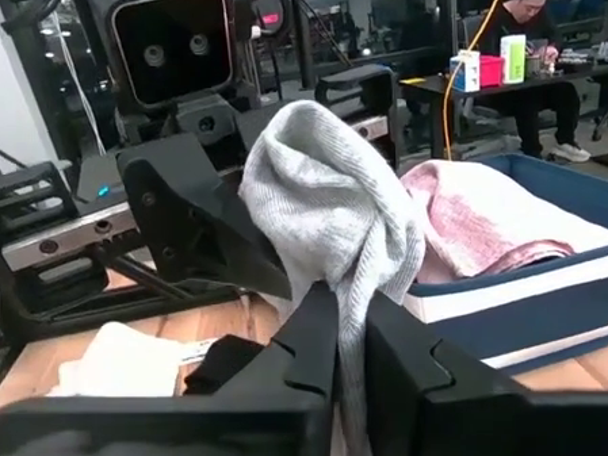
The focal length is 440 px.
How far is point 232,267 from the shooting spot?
0.493 ft

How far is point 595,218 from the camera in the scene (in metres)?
0.487

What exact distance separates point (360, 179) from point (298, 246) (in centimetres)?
2.2

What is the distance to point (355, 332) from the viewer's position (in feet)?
0.285

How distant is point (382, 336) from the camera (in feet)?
0.247

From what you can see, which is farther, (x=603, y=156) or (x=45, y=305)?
(x=603, y=156)

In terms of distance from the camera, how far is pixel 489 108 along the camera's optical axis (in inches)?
115.41

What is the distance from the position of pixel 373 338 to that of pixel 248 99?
14.5 cm

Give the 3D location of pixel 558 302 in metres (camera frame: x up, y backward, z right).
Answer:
(-0.066, -0.385, 0.226)

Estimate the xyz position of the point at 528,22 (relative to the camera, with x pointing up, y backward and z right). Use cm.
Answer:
(123.9, -259.9, 135.2)

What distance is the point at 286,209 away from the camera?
0.372 feet

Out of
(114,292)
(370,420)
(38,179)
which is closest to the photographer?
(370,420)

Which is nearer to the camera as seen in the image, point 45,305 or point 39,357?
point 45,305

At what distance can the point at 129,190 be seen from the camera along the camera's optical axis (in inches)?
6.09

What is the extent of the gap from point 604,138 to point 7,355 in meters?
4.244

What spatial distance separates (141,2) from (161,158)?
0.060 meters

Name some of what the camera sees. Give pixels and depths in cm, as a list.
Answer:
- grey cloth (355,294): 9.3 cm

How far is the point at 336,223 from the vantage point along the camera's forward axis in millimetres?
102
